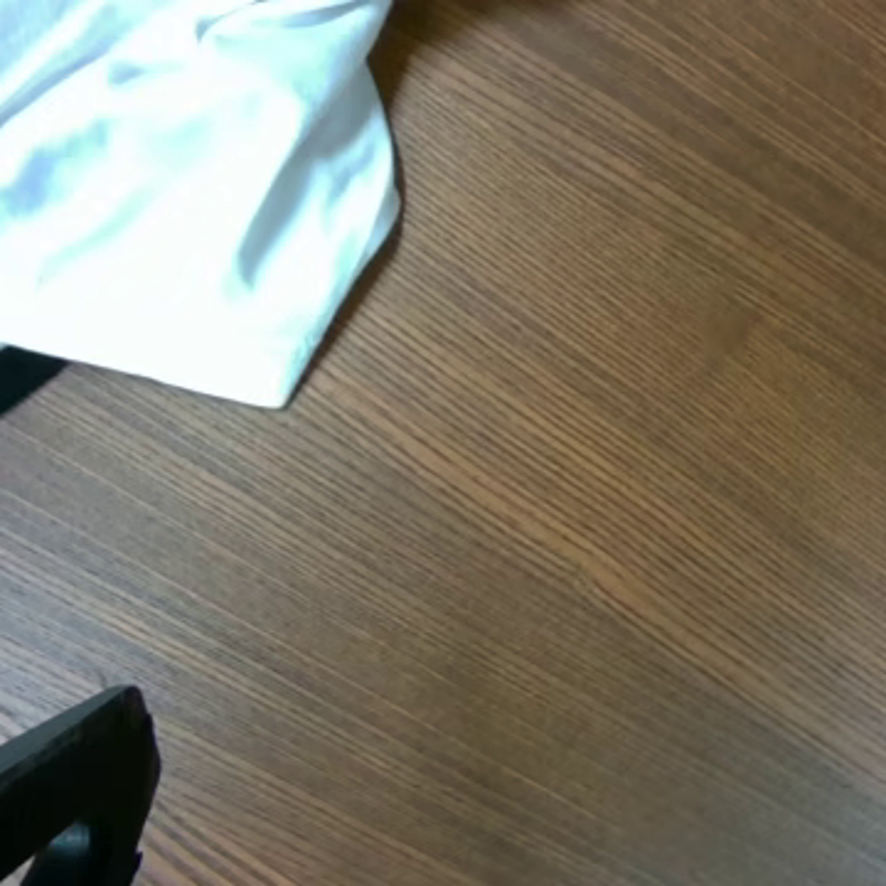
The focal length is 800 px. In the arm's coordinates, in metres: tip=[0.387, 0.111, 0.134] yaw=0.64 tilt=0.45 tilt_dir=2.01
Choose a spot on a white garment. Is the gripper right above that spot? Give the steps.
White garment: pixel (79, 175)
Spot straight below the gripper: (497, 549)
Error right in the picture ≈ -0.103 m
Error up in the picture ≈ 0.096 m
Picture right, in the arm's axes = (cos(yaw), sin(yaw)) = (cos(0.64), sin(0.64)) = (0.802, 0.597)
Picture up, in the arm's axes = (-sin(yaw), cos(yaw)) = (-0.597, 0.802)
Move = error right × picture right + error up × picture up = -0.103 × (0.802, 0.597) + 0.096 × (-0.597, 0.802) = (-0.140, 0.016) m
Target = tip + move = (0.387, 0.111) + (-0.140, 0.016) = (0.247, 0.127) m
Distance to move = √((-0.140)² + 0.016²) = 0.141 m
Lined up (within 0.02 m)? 0.141 ≥ 0.02, so no
